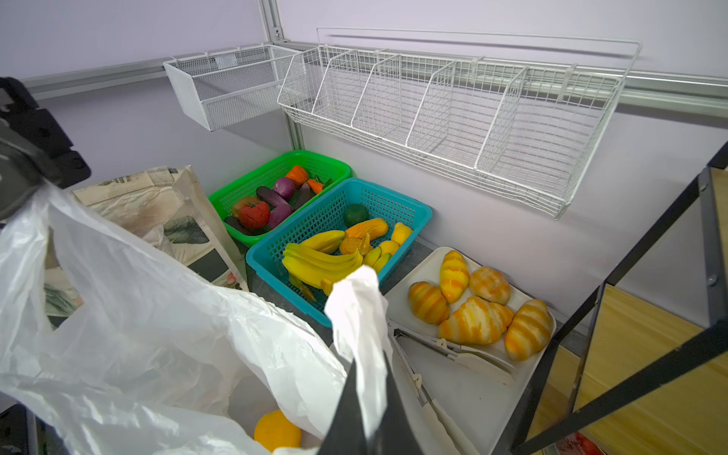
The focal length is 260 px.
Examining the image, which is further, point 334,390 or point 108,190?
point 108,190

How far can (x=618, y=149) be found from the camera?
1.184 ft

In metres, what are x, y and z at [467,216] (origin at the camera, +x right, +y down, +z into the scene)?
(0.226, -0.006, 0.580)

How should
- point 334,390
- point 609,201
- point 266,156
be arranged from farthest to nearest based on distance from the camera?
1. point 266,156
2. point 609,201
3. point 334,390

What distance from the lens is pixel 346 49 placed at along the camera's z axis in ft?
1.793

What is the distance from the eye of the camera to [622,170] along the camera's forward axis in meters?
0.370

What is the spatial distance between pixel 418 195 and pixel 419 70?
27.3 centimetres

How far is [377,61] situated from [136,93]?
1.688ft

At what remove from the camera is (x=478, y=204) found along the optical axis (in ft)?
1.804

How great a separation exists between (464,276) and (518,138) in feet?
0.881

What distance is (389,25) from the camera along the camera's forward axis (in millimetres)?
480

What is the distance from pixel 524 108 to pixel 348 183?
1.413 ft

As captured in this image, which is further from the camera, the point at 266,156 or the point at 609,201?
the point at 266,156

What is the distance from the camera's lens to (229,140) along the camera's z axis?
2.368ft

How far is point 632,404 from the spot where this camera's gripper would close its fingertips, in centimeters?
32.9

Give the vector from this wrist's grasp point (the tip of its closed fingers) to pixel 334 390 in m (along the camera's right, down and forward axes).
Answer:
(-0.022, 0.061, 0.082)

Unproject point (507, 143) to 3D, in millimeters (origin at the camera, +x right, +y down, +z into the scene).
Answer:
(245, -124, 450)

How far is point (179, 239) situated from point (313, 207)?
0.278 metres

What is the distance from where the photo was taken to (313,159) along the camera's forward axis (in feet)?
2.747

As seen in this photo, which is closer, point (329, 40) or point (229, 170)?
point (329, 40)

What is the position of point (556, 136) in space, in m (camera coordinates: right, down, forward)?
(0.291, -0.119, 0.394)

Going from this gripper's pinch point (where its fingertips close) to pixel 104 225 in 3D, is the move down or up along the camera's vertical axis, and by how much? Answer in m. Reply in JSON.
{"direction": "up", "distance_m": 0.046}

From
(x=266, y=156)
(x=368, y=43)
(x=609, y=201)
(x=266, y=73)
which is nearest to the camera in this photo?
(x=609, y=201)

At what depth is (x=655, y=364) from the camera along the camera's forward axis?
0.170 m

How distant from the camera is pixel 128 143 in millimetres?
562

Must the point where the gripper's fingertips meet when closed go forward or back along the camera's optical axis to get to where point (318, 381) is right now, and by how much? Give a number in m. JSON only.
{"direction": "forward", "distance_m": 0.088}

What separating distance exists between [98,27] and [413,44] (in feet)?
1.914
